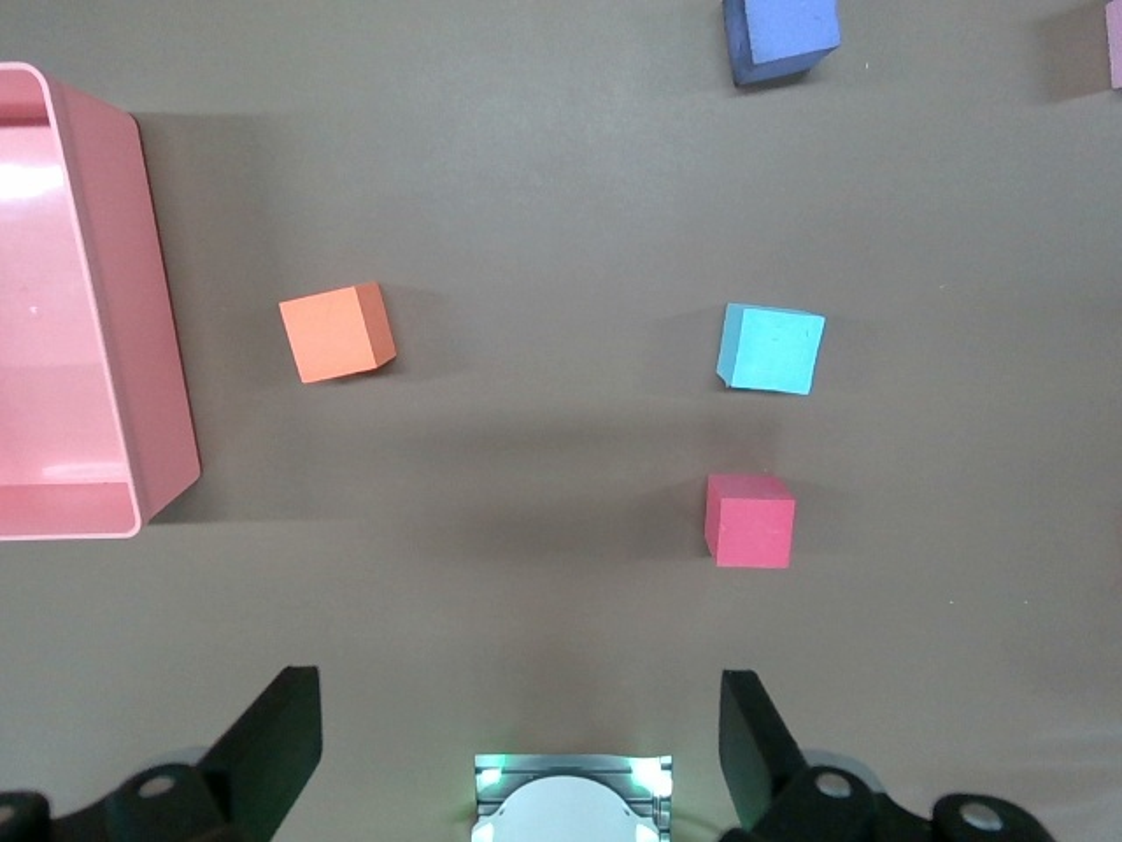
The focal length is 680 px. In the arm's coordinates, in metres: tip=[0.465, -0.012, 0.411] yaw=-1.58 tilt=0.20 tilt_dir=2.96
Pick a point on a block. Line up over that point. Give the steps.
Block: pixel (340, 337)
Going straight down, the gripper lands at: (570, 361)
Offset right in the picture ≈ -0.168 m
Offset up in the picture ≈ 0.031 m
Picture right, in the arm's axes = (cos(yaw), sin(yaw)) = (cos(-1.58), sin(-1.58)) = (-0.009, -1.000)
Picture up, in the arm's axes = (-sin(yaw), cos(yaw)) = (1.000, -0.009)
Move = offset right × picture right + offset up × picture up = -0.168 × (-0.009, -1.000) + 0.031 × (1.000, -0.009) = (0.033, 0.168) m
Goal = tip + move = (0.465, -0.012) + (0.033, 0.168) = (0.498, 0.156) m
Distance to move = √(0.033² + 0.168²) = 0.171 m
Already lined up (within 0.02 m)? 0.171 ≥ 0.02, so no
